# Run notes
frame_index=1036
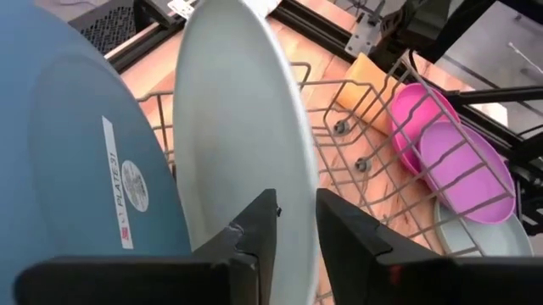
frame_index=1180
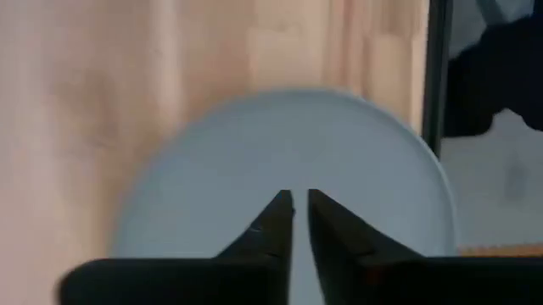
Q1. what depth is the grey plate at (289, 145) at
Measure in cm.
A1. 20.4cm.

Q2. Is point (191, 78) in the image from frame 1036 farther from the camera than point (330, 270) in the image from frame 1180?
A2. Yep.

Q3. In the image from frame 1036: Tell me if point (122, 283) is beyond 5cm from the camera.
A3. Nope.

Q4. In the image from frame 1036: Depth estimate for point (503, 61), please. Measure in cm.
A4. 293.4cm.

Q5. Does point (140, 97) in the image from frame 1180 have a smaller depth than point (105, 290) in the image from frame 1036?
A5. Nope.

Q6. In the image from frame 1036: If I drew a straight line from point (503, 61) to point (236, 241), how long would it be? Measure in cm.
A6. 394.2cm.

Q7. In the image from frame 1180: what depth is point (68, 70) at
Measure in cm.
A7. 16.8cm.

